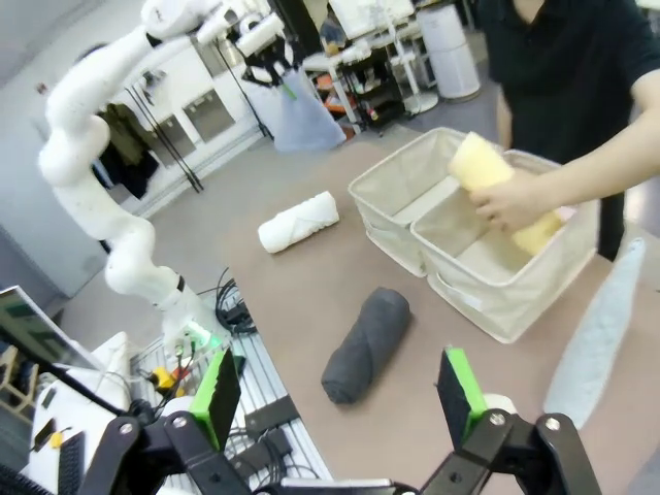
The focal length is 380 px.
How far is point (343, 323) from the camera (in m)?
0.721
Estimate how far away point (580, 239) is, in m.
0.511
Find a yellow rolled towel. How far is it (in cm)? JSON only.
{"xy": [481, 165], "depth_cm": 54.5}
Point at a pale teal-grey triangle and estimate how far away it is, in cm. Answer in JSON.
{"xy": [601, 336], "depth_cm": 37.1}
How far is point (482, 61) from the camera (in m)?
3.498
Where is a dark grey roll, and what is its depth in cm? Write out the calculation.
Pixel: (367, 342)
Edge pixels: (333, 403), (400, 294)
Span in the image = √((400 - 333)² + (403 - 294)²) = 128 px
Physical span ≈ 21.2 cm
Depth = focal length × physical span / span in the image = 380 × 21.2 / 128 = 62.9 cm
